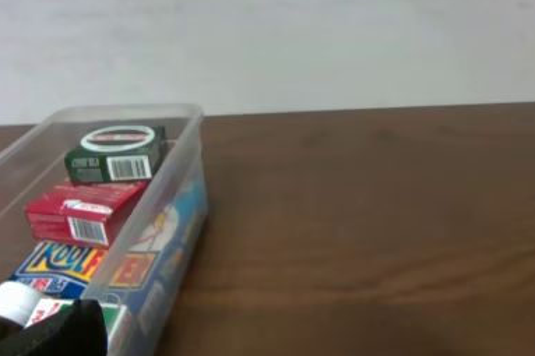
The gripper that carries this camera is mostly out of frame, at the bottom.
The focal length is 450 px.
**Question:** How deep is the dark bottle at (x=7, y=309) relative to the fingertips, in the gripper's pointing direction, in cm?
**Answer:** Roughly 12.3 cm.

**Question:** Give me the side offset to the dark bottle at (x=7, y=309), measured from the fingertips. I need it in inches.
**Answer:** Best guess: 7.0 in left.

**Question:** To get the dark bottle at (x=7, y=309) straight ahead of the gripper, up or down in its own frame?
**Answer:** The gripper should go down.

